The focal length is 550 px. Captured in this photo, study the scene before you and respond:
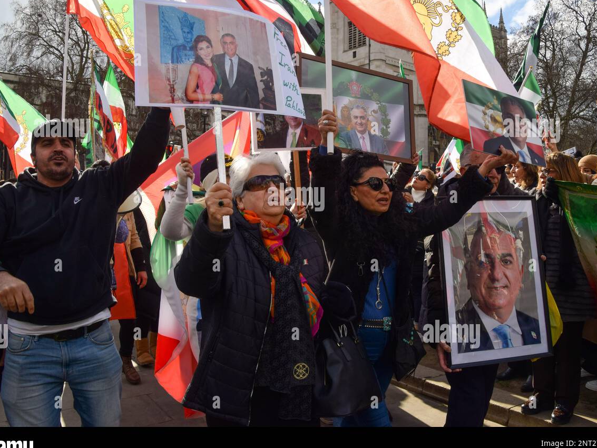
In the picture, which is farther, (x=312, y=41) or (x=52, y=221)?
(x=312, y=41)

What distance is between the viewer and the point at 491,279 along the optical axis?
11.4 ft

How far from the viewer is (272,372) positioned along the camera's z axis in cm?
249

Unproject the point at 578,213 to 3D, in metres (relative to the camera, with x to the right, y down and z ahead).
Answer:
(2.09, -0.08, 4.14)

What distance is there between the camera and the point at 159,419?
455 cm

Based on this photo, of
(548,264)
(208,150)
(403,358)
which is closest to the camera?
(403,358)

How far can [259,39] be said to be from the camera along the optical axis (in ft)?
8.82

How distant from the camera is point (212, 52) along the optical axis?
2.57 meters

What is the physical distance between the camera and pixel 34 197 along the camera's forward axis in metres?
2.62

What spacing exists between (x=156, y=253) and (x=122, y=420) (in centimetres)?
142

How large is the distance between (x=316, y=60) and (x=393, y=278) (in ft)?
5.91

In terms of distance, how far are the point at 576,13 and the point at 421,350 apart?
28.8 m

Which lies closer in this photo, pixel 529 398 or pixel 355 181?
pixel 355 181

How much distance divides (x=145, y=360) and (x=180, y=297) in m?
2.24

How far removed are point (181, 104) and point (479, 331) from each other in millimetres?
2185

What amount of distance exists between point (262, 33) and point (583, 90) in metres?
28.2

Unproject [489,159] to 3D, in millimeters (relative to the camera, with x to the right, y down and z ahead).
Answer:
(1119, -379, 3250)

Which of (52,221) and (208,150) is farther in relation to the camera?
(208,150)

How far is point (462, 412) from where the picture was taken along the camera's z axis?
318 centimetres

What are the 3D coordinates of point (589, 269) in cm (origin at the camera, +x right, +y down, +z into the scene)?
(222, 35, 423)

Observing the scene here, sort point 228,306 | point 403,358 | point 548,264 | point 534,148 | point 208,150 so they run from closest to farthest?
1. point 228,306
2. point 403,358
3. point 534,148
4. point 548,264
5. point 208,150

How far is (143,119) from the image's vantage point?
27.0 m

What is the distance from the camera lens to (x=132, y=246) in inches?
230
